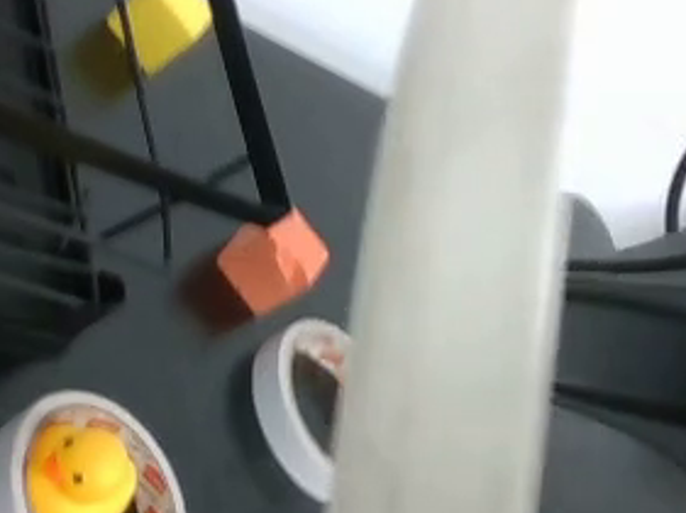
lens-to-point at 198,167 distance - 82 cm
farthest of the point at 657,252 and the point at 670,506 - The point at 670,506
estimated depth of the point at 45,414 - 59 cm
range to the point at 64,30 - 78 cm
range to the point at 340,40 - 102 cm
